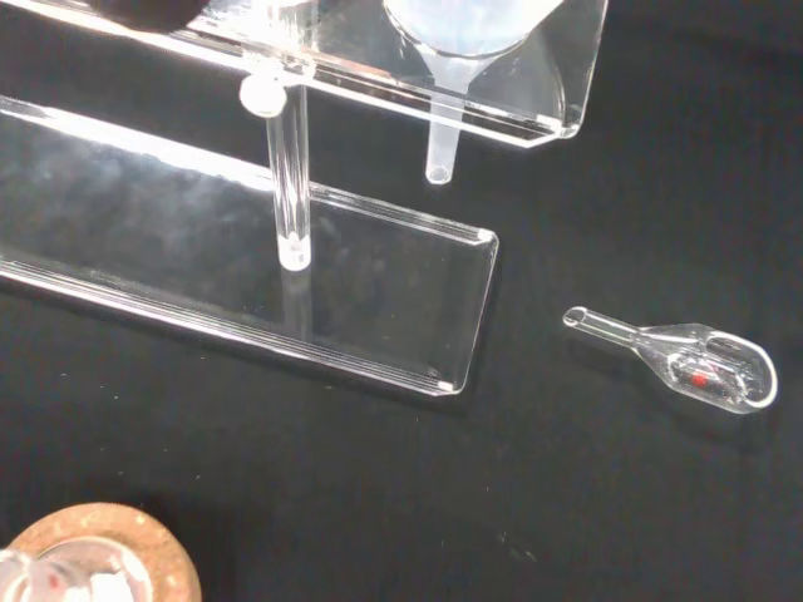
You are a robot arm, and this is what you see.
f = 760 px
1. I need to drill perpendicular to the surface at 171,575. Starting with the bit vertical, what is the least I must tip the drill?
23°
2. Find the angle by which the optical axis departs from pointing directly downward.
27°
